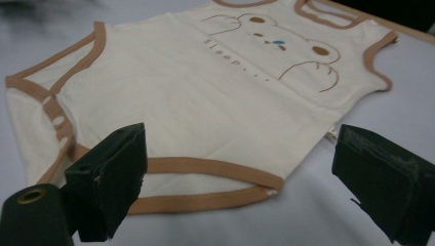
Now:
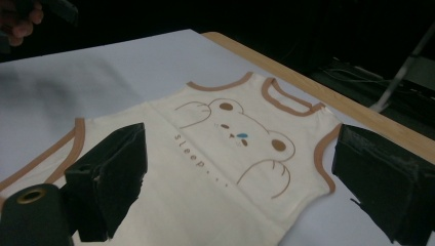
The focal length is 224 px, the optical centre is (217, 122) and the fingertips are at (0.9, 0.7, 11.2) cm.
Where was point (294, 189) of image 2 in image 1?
[345, 85]
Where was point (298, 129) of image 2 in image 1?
[340, 39]
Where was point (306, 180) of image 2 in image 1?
[357, 78]
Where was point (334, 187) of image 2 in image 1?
[391, 84]
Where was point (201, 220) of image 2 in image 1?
[243, 107]
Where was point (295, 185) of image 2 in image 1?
[346, 81]
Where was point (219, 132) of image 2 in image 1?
[252, 39]
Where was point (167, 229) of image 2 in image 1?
[206, 112]
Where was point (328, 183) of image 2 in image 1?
[384, 80]
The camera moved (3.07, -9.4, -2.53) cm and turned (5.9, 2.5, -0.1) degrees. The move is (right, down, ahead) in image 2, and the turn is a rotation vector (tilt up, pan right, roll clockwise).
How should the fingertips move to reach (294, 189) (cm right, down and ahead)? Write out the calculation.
In image 1: (345, 85)
Lens distortion: small
With the camera's turn undone = (345, 85) rotated by (-5.9, -2.5, 0.1) degrees = (331, 109)
Shift in y = 109 - 189 = -80 px
Pixels from centre = 109 - 122 = -13 px
Depth = (focal length × move down - pixels from centre × move ahead) / shift = (224 × (-9.4) - (-13) × (-2.53)) / (-80) = (-2105.6 - 32.89) / (-80) = -2138.49 / (-80) = 26.7 cm
Right of the camera = (x - centre x) × depth / focal length = (294 - 217) × 26.7 / 224 = 9.2 cm
Down from the camera = (y - centre y) × depth / focal length = (189 - 122) × 26.7 / 224 = 8.0 cm
From the fingertips = (right, down, depth) - fingertips = (9.2, 8.0, 26.7) - (0.9, 0.7, 11.2) = (8.3, 7.3, 15.5) cm
Between the fingers? no
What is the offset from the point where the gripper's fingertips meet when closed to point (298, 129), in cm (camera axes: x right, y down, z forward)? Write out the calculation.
In image 1: (340, 39)
Lens distortion: small
With the camera's turn undone = (340, 39) rotated by (-5.9, -2.5, 0.1) degrees = (324, 66)
Shift in y = 66 - 129 = -63 px
Pixels from centre = 66 - 122 = -56 px
Depth = (focal length × move down - pixels from centre × move ahead) / shift = (224 × (-9.4) - (-56) × (-2.53)) / (-63) = (-2105.6 - 141.68) / (-63) = -2247.28 / (-63) = 35.7 cm
Right of the camera = (x - centre x) × depth / focal length = (298 - 217) × 35.7 / 224 = 12.9 cm
Down from the camera = (y - centre y) × depth / focal length = (129 - 122) × 35.7 / 224 = 1.1 cm
From the fingertips = (right, down, depth) - fingertips = (12.9, 1.1, 35.7) - (0.9, 0.7, 11.2) = (12.0, 0.4, 24.5) cm
Between the fingers? no
